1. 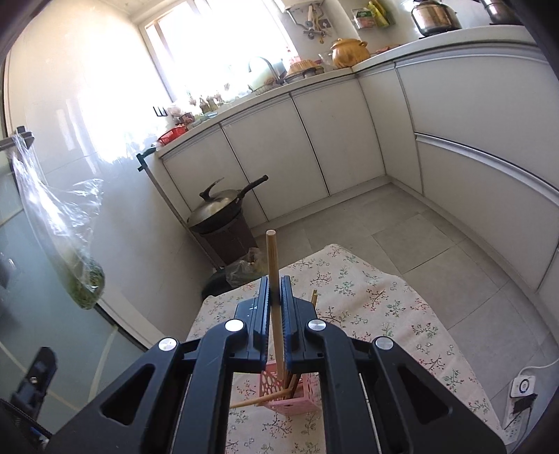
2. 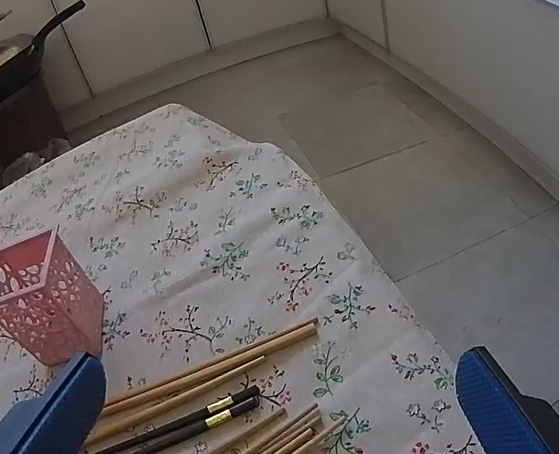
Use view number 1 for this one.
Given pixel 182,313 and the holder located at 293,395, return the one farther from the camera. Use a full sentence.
Of the pair pixel 182,313 and the holder located at 293,395, the one farther out is pixel 182,313.

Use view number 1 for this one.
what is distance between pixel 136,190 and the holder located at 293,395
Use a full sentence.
The vector from pixel 136,190 to the holder located at 293,395 has a length of 36.6 inches.

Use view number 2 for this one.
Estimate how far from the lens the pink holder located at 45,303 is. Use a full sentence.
Seen from the camera, the pink holder located at 45,303 lies at a depth of 12.3 inches.

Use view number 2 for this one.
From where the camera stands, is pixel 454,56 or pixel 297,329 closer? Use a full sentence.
Of pixel 454,56 and pixel 297,329, the shallower in depth is pixel 297,329.

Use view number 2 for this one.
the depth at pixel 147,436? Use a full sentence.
Seen from the camera, pixel 147,436 lies at a depth of 11.7 inches.

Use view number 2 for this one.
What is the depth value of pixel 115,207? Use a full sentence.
Relative to the camera, pixel 115,207 sits at a depth of 19.7 inches.

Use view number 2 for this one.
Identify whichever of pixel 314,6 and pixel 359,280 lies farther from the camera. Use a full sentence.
Measured from the camera, the farther of pixel 314,6 and pixel 359,280 is pixel 314,6.

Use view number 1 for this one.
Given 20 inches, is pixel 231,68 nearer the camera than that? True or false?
False.

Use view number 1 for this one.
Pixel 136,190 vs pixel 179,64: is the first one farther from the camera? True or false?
False.

